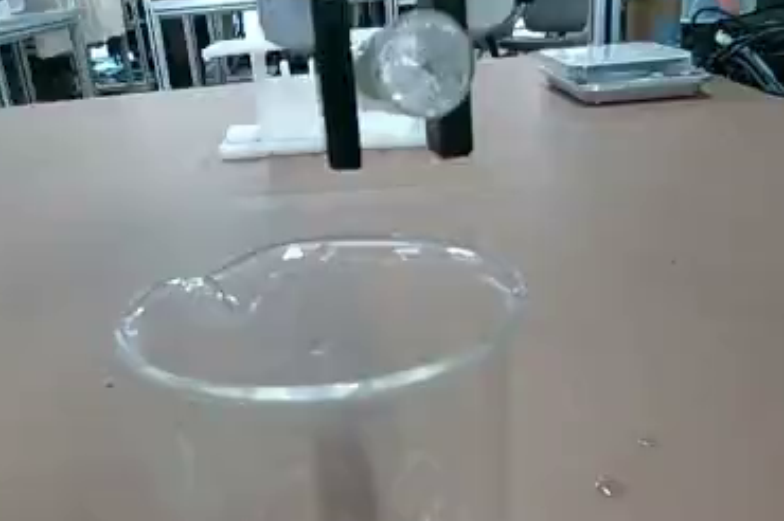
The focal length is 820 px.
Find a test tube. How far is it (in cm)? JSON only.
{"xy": [416, 62], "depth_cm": 24.0}
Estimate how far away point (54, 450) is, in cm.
30.6
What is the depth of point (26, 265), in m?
0.516
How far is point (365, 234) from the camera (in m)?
0.523
